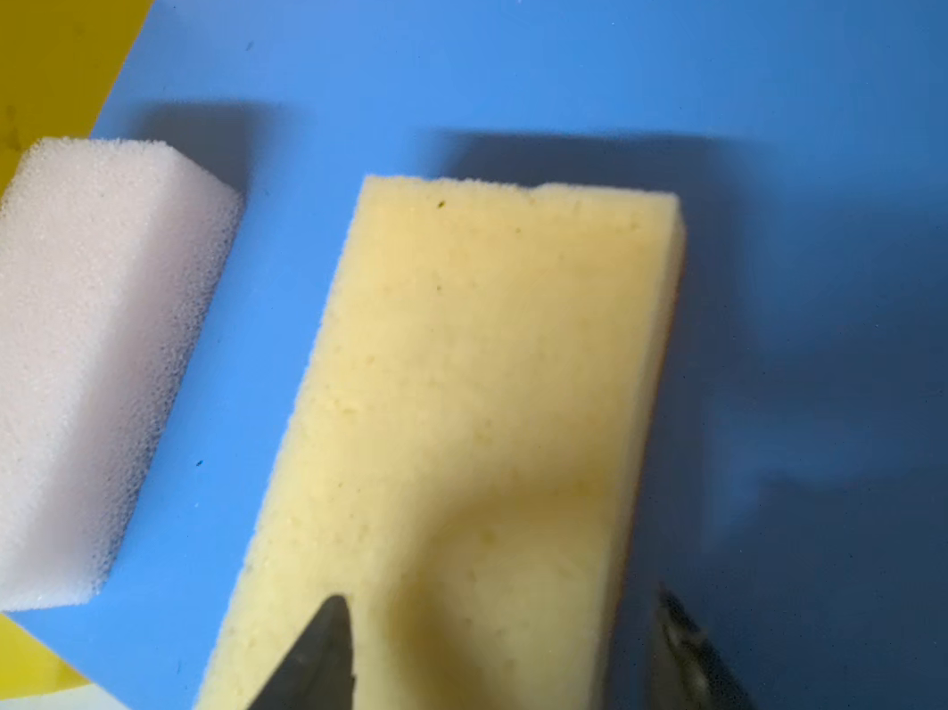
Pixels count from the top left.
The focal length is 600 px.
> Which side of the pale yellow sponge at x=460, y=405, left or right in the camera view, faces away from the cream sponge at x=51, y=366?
right
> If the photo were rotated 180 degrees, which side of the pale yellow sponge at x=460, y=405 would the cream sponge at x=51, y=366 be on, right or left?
right
